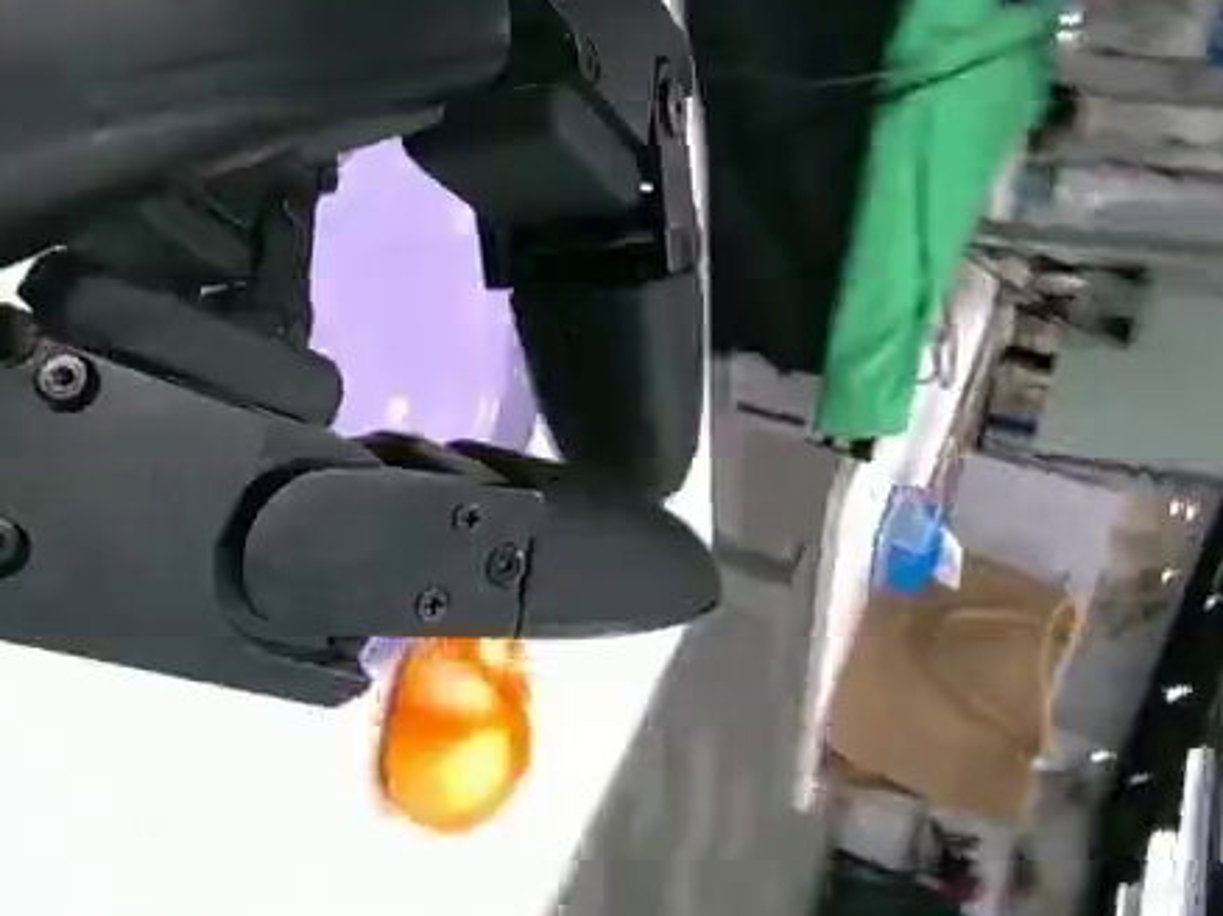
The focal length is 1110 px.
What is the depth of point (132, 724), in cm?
32.4
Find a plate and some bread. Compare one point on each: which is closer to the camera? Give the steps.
Plate: pixel (417, 300), depth ≈ 41.0 cm
Bread: pixel (450, 733), depth ≈ 45.3 cm
Compare the depths: 41.0 < 45.3
Answer: plate
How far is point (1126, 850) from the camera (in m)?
4.73
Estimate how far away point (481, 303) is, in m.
0.45
